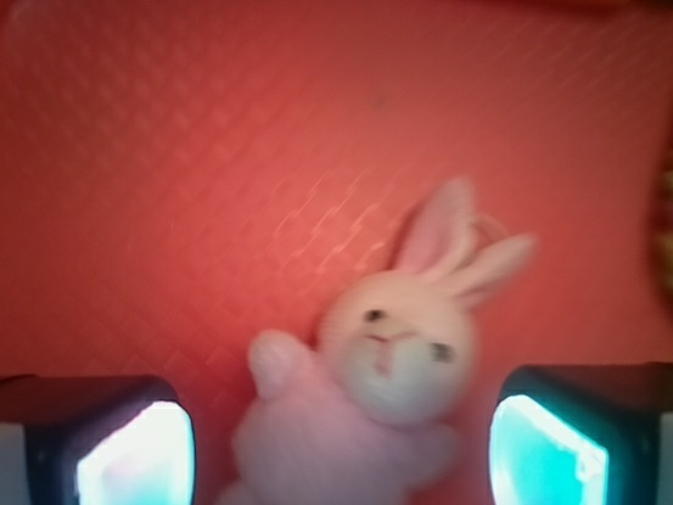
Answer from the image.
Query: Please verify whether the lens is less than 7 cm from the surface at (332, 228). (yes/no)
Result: no
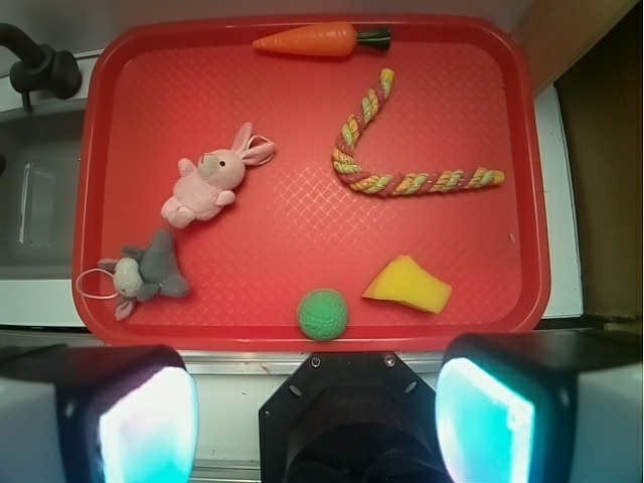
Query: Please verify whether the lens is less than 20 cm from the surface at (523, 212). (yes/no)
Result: no
